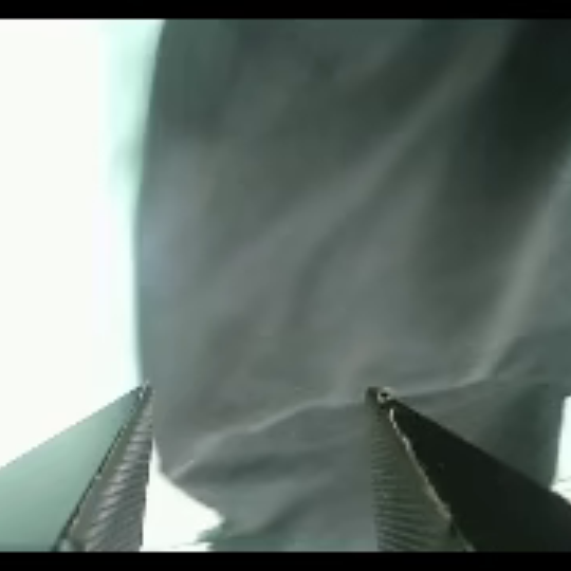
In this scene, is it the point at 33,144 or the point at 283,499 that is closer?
the point at 33,144

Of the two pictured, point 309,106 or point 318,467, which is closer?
point 309,106

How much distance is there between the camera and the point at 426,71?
171mm

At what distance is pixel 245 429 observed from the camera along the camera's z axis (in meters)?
0.23

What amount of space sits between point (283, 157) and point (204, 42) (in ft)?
0.11

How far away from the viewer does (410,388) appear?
0.26 meters

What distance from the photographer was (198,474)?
234 millimetres

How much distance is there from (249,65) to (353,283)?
77 mm

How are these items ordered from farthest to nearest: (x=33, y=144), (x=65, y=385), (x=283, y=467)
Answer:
(x=283, y=467)
(x=65, y=385)
(x=33, y=144)

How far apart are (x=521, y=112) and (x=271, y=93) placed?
74mm

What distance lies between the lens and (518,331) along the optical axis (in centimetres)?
27.0

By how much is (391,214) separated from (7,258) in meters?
0.10

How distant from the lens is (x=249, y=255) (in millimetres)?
184

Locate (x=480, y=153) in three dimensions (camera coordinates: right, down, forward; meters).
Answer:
(0.050, -0.034, 0.199)

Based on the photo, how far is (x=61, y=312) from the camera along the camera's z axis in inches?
6.82

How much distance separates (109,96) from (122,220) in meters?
0.03

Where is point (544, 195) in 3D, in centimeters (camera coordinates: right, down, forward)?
(7.5, -2.6, 22.3)

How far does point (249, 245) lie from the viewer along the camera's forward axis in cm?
18.2

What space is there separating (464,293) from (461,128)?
0.211ft

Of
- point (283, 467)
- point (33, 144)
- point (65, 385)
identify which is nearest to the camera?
point (33, 144)

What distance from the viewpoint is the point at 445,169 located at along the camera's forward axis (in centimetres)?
19.6

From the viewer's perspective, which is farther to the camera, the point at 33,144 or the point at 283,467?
the point at 283,467

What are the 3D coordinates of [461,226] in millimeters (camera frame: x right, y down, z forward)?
(49, -16, 215)
